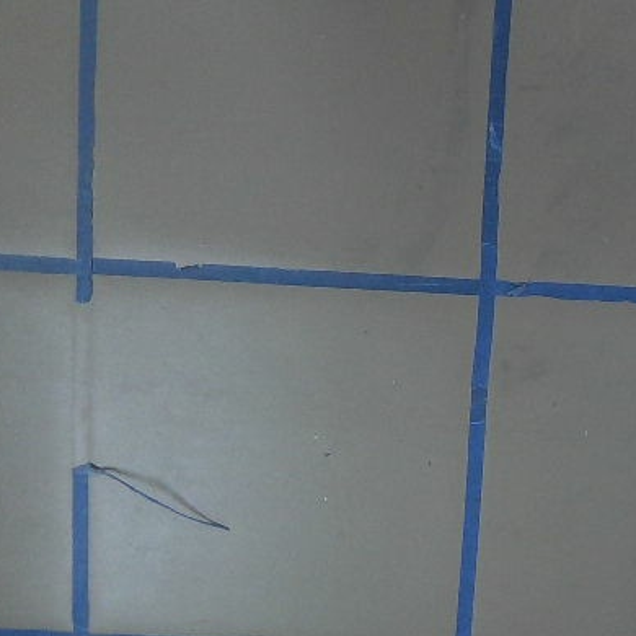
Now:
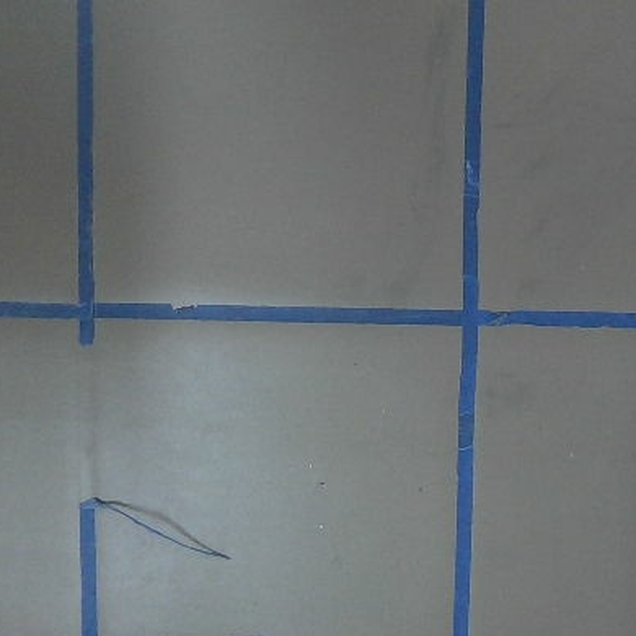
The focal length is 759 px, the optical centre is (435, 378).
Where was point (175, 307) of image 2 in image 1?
[178, 266]
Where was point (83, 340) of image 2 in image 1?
[81, 297]
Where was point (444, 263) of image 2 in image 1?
[462, 229]
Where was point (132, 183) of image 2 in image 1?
[136, 133]
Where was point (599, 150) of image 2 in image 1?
[627, 118]
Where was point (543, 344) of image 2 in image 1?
[561, 318]
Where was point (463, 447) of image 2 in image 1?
[475, 422]
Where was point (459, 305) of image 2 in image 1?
[476, 274]
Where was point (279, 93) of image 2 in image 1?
[295, 43]
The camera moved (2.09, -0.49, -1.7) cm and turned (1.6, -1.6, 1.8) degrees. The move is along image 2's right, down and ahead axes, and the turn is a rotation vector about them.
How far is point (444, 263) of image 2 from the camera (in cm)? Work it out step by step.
In image 1: (462, 229)
Lens distortion: small
With the camera's turn undone = (462, 229) rotated by (-1.6, 1.6, -1.8) degrees = (479, 250)
Shift in x = 479 - 444 = 35 px
Pixels from centre = 479 - 435 = 44 px
Depth = (focal length * move right - pixels from centre * move ahead) / shift = (759 * 2.09 - 44 * (-1.7)) / 35 = (1586.31 - (-74.8)) / 35 = 1661.11 / 35 = 47.5 cm
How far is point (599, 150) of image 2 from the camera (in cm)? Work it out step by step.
In image 1: (627, 118)
Lens distortion: small
With the camera's turn undone = (627, 118) rotated by (-1.6, 1.6, -1.8) degrees = (640, 133)
Shift in x = 640 - 599 = 41 px
Pixels from centre = 640 - 435 = 205 px
Depth = (focal length * move right - pixels from centre * move ahead) / shift = (759 * 2.09 - 205 * (-1.7)) / 41 = (1586.31 - (-348.5)) / 41 = 1934.81 / 41 = 47.2 cm
